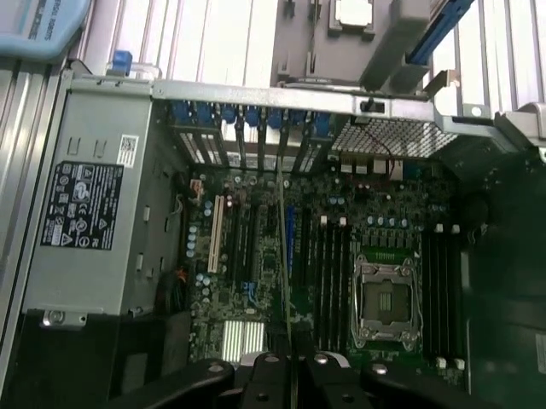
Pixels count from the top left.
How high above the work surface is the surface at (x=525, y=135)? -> Approx. 157 millimeters
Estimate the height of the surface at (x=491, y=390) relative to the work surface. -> Approx. 41 millimeters
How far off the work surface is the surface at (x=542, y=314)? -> Approx. 118 millimeters
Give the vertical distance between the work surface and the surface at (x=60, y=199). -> Approx. 152 millimeters
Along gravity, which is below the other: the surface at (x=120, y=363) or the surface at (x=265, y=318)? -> The surface at (x=265, y=318)
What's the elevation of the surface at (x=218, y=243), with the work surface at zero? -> Approx. 21 millimeters
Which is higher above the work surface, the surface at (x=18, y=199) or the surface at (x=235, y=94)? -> The surface at (x=235, y=94)
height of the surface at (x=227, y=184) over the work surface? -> Approx. 18 millimeters
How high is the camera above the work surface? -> Approx. 393 millimeters
